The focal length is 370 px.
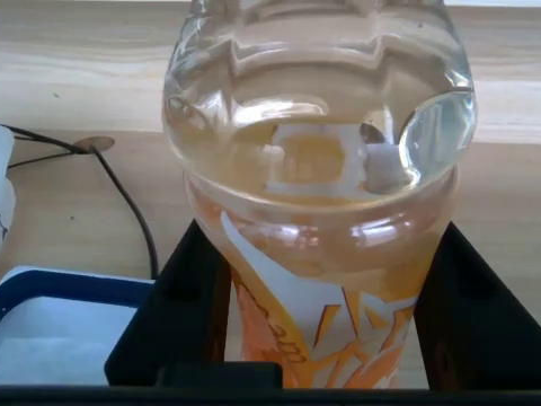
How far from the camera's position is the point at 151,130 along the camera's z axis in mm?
459

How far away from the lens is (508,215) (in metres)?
0.321

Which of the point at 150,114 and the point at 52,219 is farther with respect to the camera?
the point at 150,114

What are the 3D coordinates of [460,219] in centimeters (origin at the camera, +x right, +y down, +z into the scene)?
(16.8, 1.5, 31.9)

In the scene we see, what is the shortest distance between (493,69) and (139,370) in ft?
1.421

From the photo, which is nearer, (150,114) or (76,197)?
(76,197)

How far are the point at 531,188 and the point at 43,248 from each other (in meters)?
0.446

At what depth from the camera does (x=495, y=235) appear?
0.986 feet

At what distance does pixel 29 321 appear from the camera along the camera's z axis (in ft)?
0.526

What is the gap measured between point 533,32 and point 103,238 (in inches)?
17.41

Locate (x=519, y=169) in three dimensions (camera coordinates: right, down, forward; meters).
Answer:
(0.269, -0.036, 0.386)

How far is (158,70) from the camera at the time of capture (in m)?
0.416

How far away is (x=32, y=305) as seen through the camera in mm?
167

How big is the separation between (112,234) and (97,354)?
17.7 cm

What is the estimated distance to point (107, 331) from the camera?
0.509 ft

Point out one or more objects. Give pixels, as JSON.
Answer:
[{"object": "bottle", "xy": [319, 226]}]

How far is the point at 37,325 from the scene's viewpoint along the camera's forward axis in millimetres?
159
